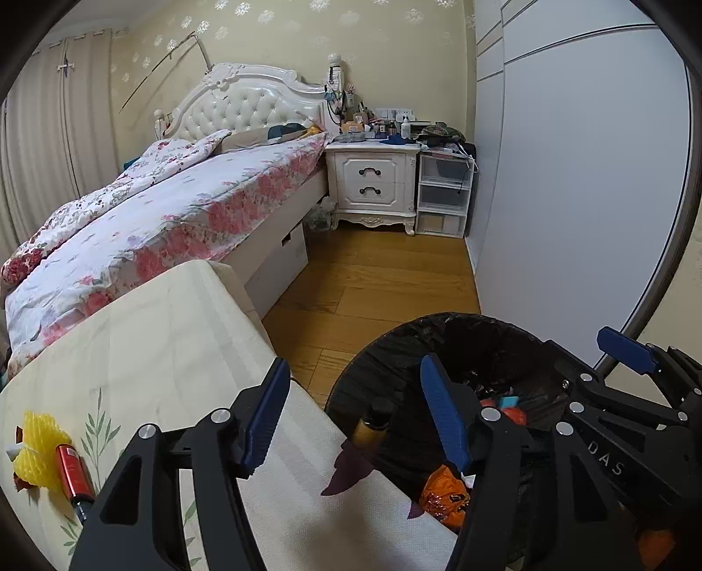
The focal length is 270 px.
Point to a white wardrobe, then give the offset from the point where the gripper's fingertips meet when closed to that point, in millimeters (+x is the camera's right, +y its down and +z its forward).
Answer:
[571, 176], offset (458, -287, 258)

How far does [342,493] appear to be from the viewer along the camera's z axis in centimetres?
11.2

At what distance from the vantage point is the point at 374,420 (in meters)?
0.242

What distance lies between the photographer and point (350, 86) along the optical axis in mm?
1426

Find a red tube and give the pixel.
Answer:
[75,477]

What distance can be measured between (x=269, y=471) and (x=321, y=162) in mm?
1542

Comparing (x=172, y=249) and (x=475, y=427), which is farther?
(x=172, y=249)

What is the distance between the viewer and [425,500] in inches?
7.74

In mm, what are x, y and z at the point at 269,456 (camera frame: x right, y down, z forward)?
(-49, 91, 128)

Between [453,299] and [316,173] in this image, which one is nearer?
[453,299]

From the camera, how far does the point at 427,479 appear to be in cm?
22.4

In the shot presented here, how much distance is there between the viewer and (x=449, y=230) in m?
1.600

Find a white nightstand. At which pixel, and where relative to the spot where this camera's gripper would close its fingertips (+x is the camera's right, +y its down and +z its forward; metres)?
(373,185), offset (0.110, -0.678, 1.347)

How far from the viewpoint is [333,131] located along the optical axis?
1.596 m

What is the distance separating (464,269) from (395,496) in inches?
54.66

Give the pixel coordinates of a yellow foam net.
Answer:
[37, 453]

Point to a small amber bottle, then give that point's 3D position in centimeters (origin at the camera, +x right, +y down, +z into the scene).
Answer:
(371, 428), at (1.6, 12.7, 23.5)

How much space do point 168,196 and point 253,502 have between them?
3.100ft

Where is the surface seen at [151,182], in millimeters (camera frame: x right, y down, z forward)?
(-1047, -583, 1003)

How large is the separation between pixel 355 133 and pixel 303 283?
0.992 m

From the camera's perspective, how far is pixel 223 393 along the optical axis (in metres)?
0.159

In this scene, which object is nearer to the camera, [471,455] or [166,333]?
[471,455]

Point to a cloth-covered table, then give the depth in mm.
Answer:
(167,352), 187 mm
